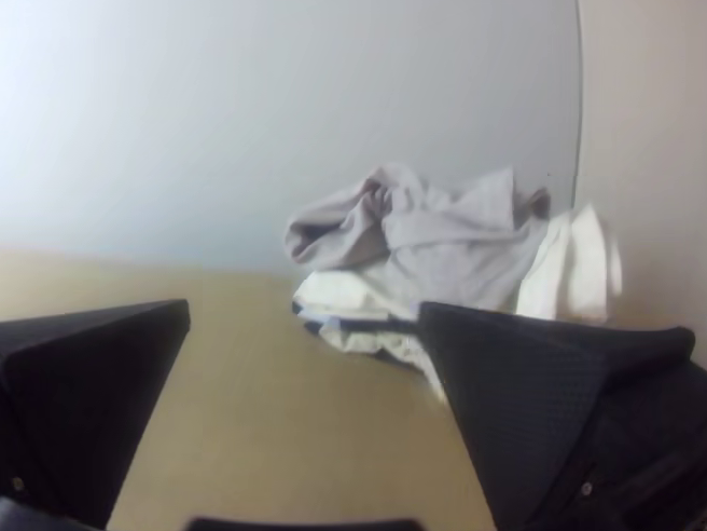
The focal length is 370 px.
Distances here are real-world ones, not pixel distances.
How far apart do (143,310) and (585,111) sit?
34.01 inches

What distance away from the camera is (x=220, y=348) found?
368 mm

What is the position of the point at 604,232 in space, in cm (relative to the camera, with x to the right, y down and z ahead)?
(19.2, -1.7, 23.5)

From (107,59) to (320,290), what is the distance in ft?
2.03

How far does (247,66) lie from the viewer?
552mm

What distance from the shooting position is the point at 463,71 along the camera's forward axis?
595 mm

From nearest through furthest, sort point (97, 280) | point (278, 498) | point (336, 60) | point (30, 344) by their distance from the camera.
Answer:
1. point (30, 344)
2. point (278, 498)
3. point (97, 280)
4. point (336, 60)

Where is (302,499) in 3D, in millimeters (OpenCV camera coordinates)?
(-28, 158, 211)

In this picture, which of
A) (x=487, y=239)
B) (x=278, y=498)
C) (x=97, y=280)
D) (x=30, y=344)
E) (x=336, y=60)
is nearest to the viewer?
(x=30, y=344)

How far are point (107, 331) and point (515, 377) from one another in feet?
0.27

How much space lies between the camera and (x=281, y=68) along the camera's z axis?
1.839 feet

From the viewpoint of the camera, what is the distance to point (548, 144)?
66.2 centimetres

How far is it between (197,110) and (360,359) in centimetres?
50.1

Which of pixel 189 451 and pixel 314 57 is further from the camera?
pixel 314 57

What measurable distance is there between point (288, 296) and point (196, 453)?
0.29 metres

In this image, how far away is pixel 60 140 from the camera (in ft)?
1.80

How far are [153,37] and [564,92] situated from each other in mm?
828

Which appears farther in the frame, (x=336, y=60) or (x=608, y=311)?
(x=336, y=60)

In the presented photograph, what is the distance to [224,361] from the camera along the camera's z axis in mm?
349

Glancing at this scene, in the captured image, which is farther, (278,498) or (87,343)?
(278,498)

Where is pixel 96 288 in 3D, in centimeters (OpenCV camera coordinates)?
(-36.8, 4.6, 44.3)

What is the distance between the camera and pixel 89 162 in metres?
0.57

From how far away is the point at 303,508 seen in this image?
20.3 cm
